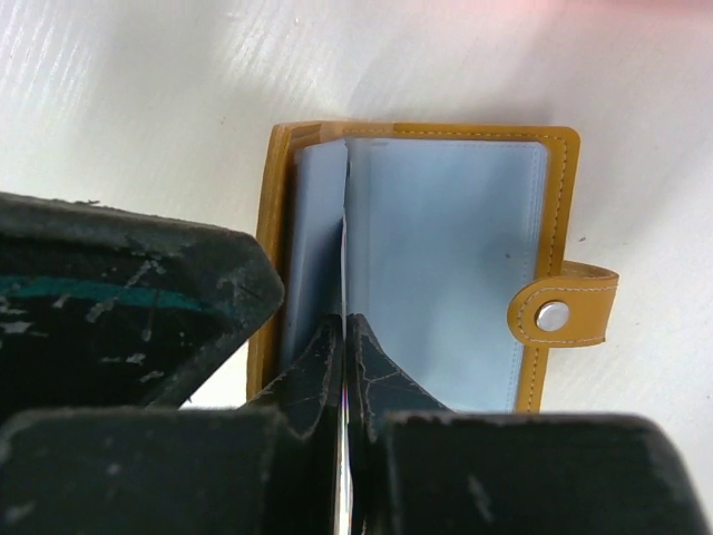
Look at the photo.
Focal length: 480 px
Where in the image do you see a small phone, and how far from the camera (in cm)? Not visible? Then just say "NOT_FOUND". NOT_FOUND
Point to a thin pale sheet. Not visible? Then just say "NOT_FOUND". column 342, row 244
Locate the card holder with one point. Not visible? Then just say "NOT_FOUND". column 416, row 256
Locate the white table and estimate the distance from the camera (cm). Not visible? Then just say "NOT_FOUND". column 46, row 88, 16.7 centimetres
